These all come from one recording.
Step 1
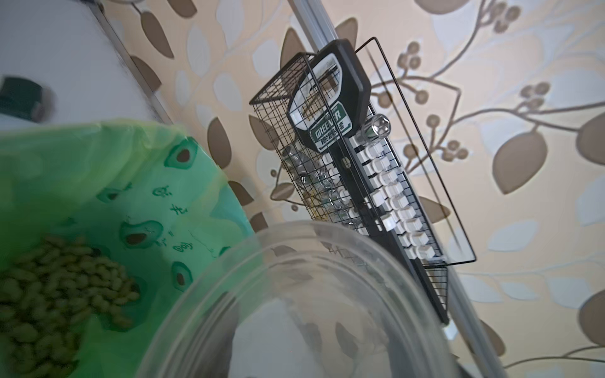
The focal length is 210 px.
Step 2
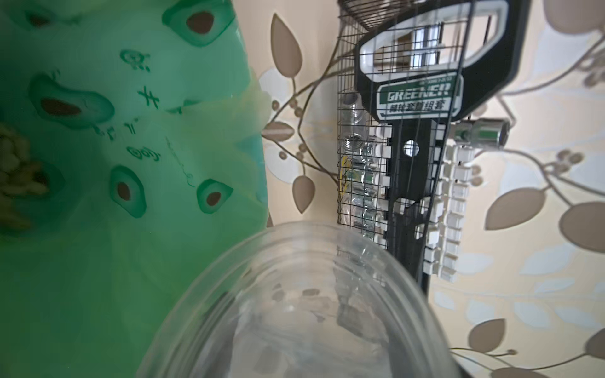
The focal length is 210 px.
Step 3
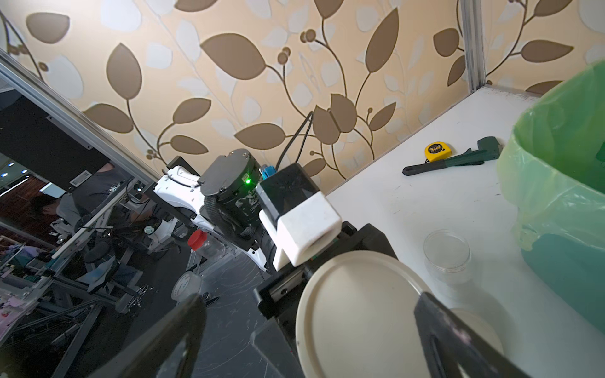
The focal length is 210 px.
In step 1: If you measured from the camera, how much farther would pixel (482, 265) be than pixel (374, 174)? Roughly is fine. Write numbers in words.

Fifteen centimetres

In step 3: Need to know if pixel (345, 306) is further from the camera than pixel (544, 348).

No

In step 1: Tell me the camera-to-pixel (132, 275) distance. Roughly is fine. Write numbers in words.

Thirty-five centimetres

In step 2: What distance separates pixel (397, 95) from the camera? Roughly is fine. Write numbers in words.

Twenty centimetres

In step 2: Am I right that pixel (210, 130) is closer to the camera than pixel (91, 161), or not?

Yes

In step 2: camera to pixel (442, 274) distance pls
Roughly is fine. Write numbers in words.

Twenty-one centimetres

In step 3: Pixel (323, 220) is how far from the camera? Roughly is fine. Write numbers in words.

Twelve centimetres

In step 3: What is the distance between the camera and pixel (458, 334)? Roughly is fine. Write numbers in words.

Seven centimetres

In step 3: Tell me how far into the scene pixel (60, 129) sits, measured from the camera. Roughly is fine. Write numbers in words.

Sixty-six centimetres

